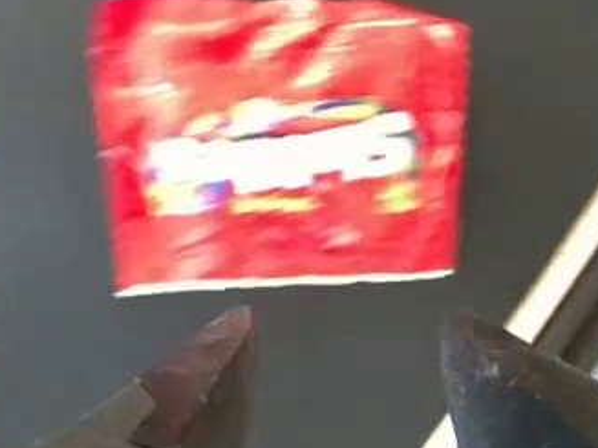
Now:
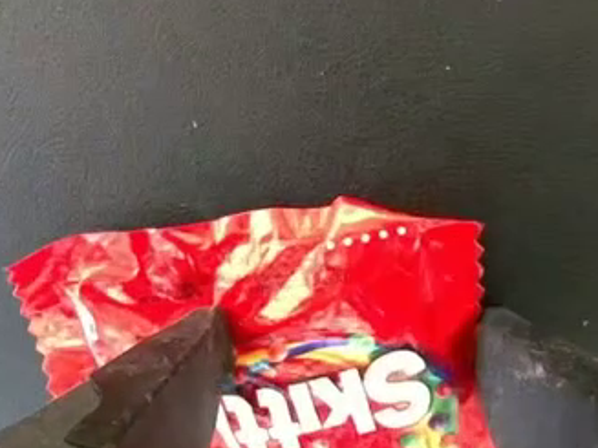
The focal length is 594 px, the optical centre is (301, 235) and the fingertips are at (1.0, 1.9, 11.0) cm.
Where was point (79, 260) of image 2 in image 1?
[149, 19]
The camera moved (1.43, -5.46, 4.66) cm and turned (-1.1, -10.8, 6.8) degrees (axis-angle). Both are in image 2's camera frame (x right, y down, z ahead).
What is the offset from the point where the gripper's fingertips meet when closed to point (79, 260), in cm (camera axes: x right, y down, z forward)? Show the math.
Same point in image 1: (149, 19)
Lens distortion: small
With the camera's turn undone = (149, 19) rotated by (1.1, 10.8, -6.8) degrees = (239, 26)
Shift in y = 26 - 260 = -234 px
Pixels from centre = 26 - 235 = -209 px
Depth = (focal length * move down - pixels from centre * move ahead) / shift = (594 * (-5.46) - (-209) * 4.66) / (-234) = (-3243.24 - (-973.94)) / (-234) = -2269.3 / (-234) = 9.7 cm
Right of the camera = (x - centre x) * depth / focal length = (79 - 301) * 9.7 / 594 = -3.6 cm
Down from the camera = (y - centre y) * depth / focal length = (260 - 235) * 9.7 / 594 = 0.4 cm
Offset = (right, down, depth) - fingertips = (-3.6, 0.4, 9.7) - (1.0, 1.9, 11.0) = (-4.6, -1.5, -1.3) cm
Between the fingers? no
